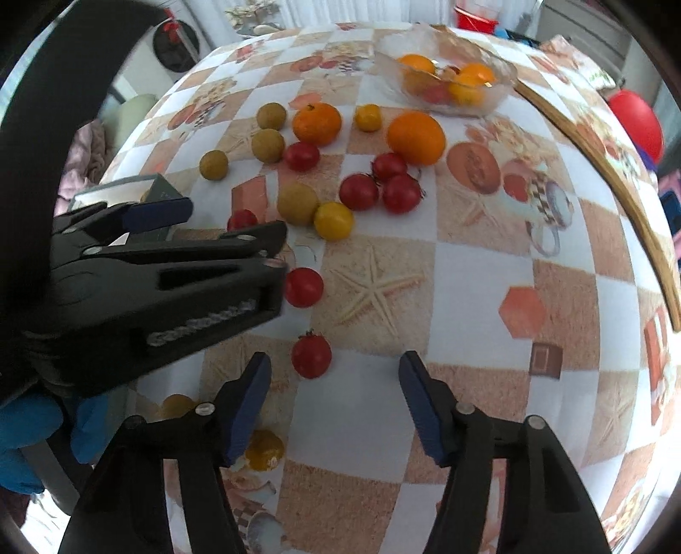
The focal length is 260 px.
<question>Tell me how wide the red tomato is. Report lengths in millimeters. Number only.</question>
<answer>20</answer>
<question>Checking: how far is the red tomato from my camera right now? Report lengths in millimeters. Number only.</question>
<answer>121</answer>
